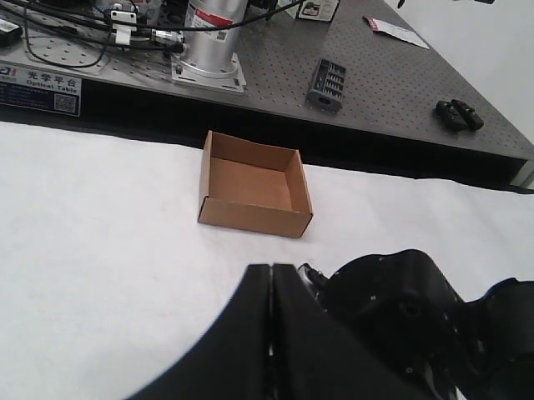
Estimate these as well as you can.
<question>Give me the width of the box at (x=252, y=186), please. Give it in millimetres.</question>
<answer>159</answer>
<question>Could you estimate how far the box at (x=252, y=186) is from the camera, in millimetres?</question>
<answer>647</answer>
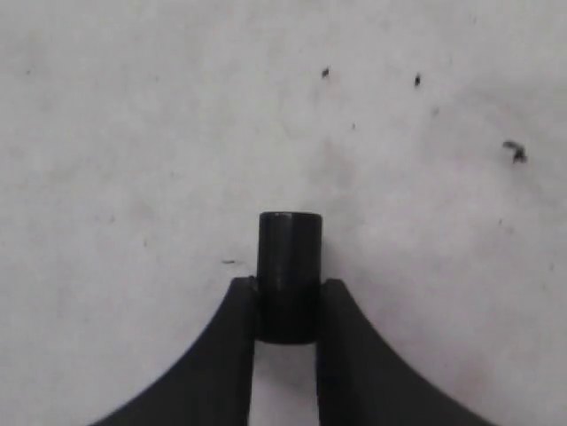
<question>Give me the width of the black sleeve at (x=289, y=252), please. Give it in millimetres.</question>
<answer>17</answer>
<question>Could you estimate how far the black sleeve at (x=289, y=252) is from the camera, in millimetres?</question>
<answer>114</answer>
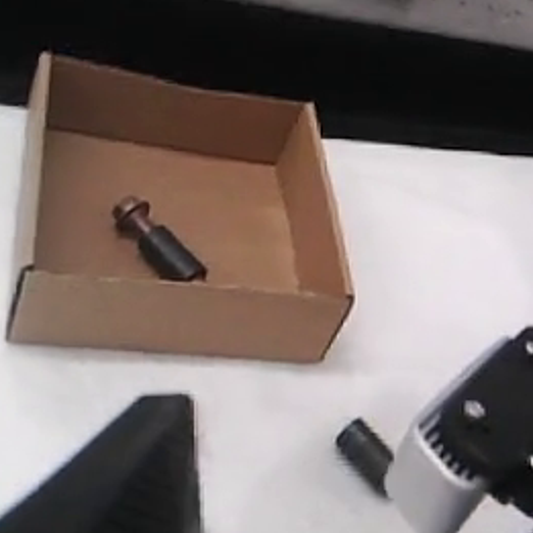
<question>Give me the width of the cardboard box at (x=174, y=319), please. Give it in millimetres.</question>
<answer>154</answer>
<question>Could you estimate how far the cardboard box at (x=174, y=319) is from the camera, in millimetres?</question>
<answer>467</answer>
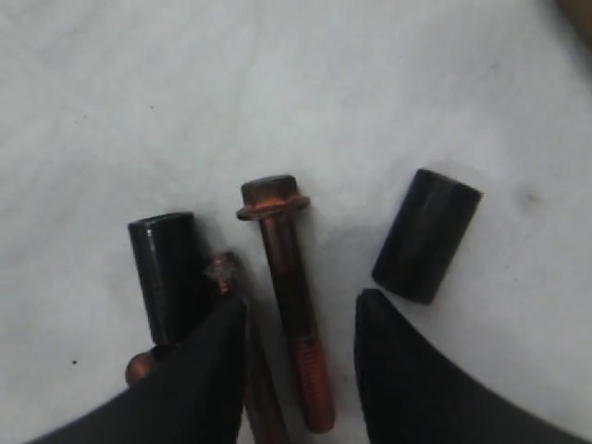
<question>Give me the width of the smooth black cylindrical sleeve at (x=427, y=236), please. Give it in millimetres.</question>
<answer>18</answer>
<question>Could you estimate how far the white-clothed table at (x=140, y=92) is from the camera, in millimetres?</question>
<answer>131</answer>
